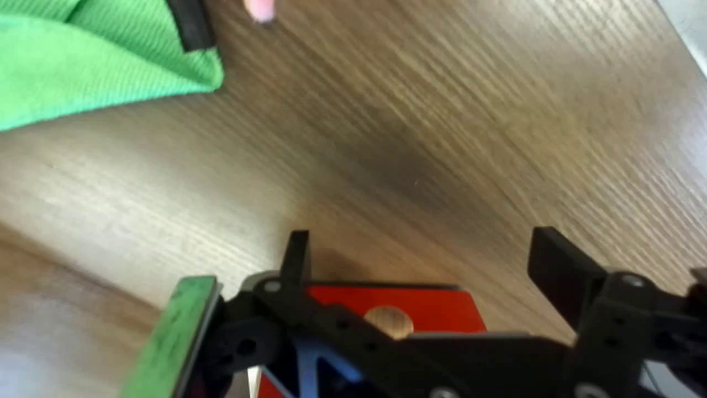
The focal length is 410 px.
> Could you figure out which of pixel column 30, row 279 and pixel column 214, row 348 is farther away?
pixel column 30, row 279
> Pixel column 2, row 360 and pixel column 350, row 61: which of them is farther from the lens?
pixel column 2, row 360
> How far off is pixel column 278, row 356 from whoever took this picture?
115 millimeters
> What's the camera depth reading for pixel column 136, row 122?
189 millimeters
